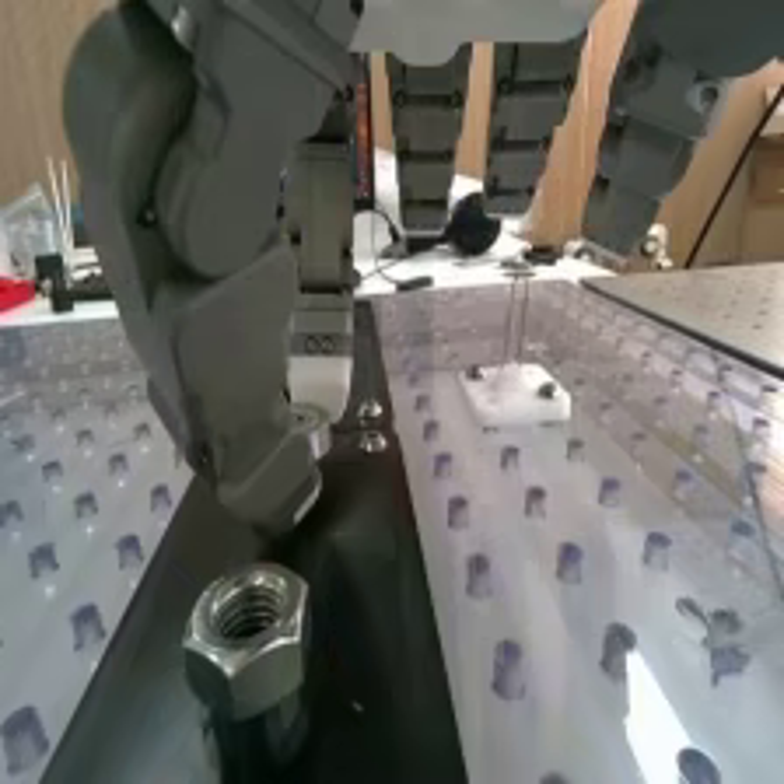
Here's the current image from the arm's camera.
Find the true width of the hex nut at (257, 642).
1.9 centimeters

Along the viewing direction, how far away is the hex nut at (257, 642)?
7.3 centimeters

